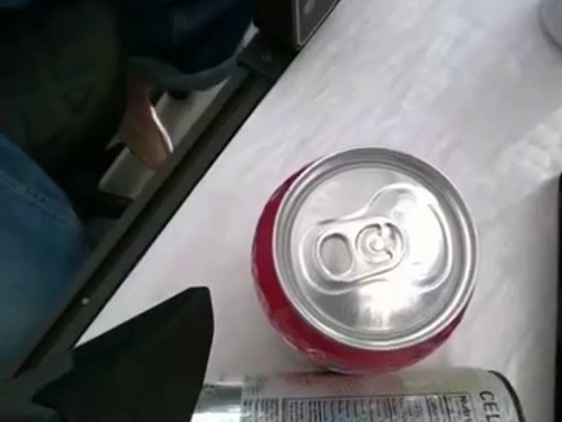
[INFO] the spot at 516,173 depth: 25.9 centimeters
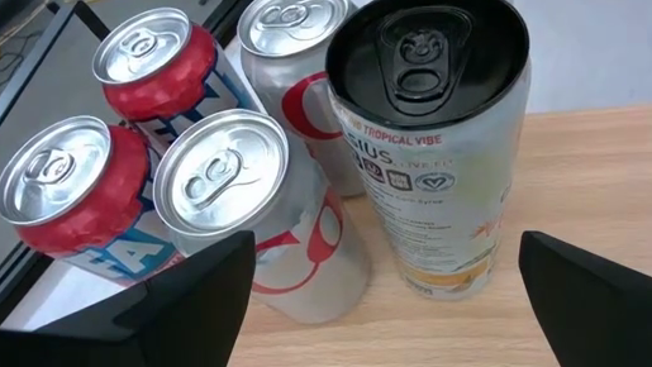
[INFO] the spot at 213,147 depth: 15.9 centimeters
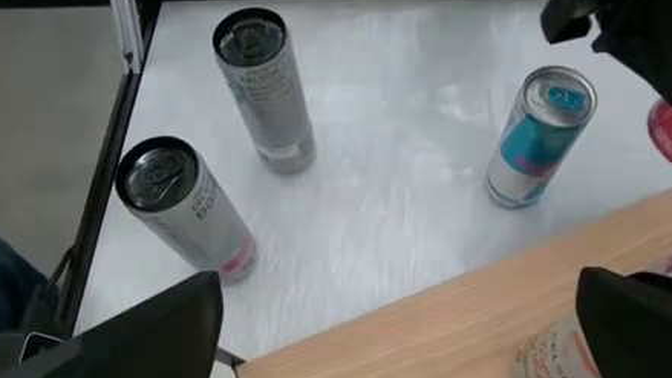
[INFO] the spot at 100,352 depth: 6.9 centimeters
